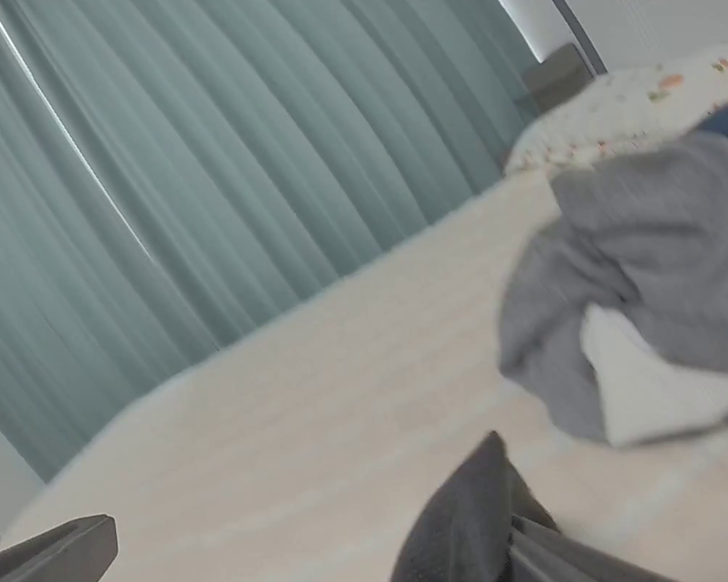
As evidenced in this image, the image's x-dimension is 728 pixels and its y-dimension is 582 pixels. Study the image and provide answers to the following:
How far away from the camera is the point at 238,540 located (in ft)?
0.91

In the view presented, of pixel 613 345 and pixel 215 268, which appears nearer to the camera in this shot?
pixel 613 345

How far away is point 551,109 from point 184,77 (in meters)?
1.36

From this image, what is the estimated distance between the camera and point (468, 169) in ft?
4.71

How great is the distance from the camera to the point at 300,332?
2.799ft

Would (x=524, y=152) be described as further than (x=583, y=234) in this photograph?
Yes

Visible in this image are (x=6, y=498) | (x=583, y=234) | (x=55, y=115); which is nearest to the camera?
(x=583, y=234)

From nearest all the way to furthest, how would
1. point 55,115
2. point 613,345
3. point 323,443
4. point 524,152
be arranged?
point 613,345
point 323,443
point 524,152
point 55,115

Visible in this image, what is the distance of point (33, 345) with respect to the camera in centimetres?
141.2

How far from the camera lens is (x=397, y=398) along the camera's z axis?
38.0 cm

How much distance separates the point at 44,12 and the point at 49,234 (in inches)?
41.31

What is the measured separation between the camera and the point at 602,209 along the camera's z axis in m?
0.24

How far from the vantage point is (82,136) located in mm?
1235

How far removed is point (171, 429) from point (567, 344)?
2.391ft

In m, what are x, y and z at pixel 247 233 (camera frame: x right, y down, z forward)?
(-0.437, -0.227, 1.392)

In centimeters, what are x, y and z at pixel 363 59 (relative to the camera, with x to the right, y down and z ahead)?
(2.8, -84.0, 128.5)

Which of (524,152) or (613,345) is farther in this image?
(524,152)

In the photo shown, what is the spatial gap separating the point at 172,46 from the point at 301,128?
0.62 metres

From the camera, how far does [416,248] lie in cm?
97.3

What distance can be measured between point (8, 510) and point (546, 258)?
105.65 inches

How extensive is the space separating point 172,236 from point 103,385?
2.770 feet

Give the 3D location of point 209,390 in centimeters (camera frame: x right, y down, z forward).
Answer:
(-36.1, 23.4, 81.7)

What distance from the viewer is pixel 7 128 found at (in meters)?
1.18
